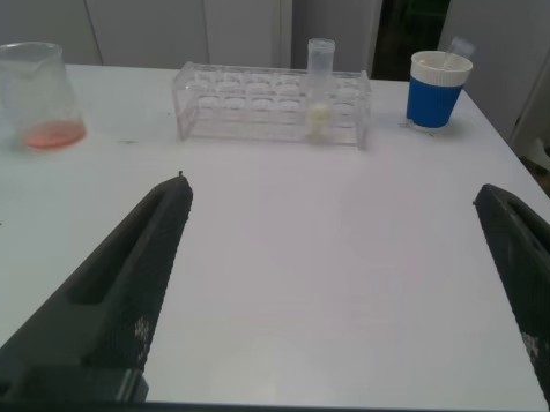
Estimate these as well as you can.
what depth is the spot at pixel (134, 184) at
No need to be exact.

Its depth is about 0.41 meters.

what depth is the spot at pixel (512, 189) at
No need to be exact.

Its depth is about 0.40 meters.

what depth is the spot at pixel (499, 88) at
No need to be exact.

Its depth is about 1.43 meters.

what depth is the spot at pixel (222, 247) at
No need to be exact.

Its depth is about 0.34 meters.

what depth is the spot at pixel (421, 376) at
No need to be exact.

Its depth is about 0.25 meters.

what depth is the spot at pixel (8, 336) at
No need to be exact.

Its depth is about 0.28 meters.

